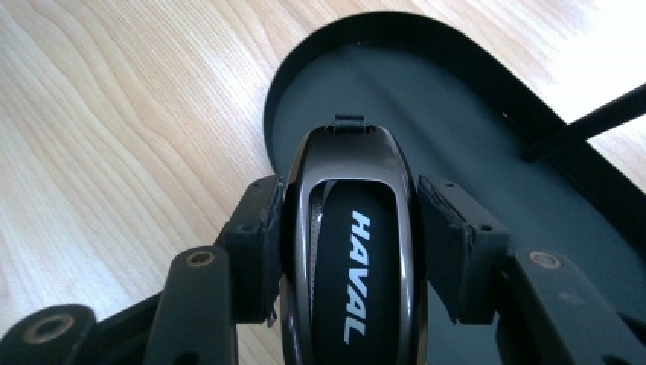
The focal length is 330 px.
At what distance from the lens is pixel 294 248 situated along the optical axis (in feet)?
0.273

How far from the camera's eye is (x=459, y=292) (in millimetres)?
70

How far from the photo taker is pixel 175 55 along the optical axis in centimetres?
23.8

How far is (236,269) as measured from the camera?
2.79 inches

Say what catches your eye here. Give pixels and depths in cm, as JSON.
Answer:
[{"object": "thin black rod", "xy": [587, 120], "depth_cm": 17.0}, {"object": "glossy dark key fob", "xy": [354, 251], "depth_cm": 8.2}, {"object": "black oval tray", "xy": [457, 114], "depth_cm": 22.7}]

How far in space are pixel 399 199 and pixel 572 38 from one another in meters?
0.257

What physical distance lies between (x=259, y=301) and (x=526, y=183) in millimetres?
207

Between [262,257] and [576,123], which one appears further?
[576,123]

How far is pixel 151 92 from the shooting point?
23.0 cm

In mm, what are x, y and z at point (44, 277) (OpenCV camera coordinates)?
(-168, 58, 199)

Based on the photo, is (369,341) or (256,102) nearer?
(369,341)

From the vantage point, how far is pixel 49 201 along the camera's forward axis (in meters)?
0.211

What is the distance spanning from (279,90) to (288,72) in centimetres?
1.3

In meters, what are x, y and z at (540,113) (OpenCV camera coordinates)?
(0.134, -0.043, 0.203)

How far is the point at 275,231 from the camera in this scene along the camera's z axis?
8.2 centimetres

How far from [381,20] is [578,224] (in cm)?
18.6

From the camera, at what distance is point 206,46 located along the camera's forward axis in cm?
23.9

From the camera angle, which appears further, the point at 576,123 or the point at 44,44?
the point at 44,44
